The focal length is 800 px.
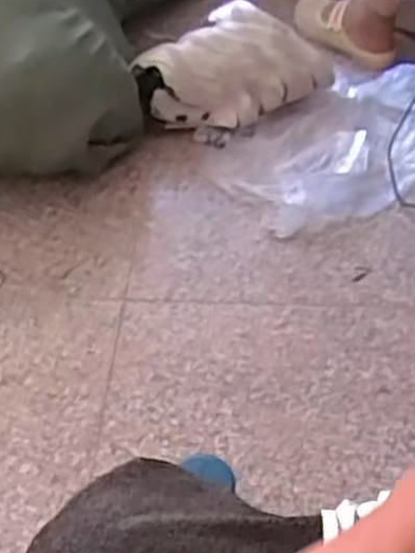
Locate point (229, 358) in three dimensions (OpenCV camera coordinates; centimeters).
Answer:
(3.0, 11.1, 107.6)

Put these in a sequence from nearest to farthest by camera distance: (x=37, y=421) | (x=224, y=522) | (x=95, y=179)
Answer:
(x=224, y=522), (x=37, y=421), (x=95, y=179)

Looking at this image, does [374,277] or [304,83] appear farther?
[304,83]

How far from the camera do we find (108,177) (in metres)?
1.34

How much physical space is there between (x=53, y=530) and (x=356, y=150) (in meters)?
1.03

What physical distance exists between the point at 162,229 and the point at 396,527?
3.112 feet

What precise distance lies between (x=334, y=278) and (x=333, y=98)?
40.1 centimetres

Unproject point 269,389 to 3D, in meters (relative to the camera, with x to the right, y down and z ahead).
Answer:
(0.082, 0.149, 1.044)

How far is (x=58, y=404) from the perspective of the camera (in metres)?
1.04

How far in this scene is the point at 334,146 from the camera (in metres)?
1.36

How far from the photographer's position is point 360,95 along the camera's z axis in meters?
1.43

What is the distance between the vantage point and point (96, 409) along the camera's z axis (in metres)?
1.03

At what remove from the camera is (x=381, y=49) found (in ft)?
5.20

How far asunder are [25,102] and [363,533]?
38.75 inches

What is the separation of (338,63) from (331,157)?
25.0 centimetres

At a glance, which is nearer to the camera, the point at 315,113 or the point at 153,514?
the point at 153,514

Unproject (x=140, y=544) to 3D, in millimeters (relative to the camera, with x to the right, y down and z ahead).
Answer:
(-36, 145, 429)

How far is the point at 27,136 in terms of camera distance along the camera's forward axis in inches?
48.56

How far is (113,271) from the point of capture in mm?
1197

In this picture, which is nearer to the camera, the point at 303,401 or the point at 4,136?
the point at 303,401

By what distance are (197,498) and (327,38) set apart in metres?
1.27

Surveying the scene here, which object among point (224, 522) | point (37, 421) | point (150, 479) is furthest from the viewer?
point (37, 421)

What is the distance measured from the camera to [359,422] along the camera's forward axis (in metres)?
1.00
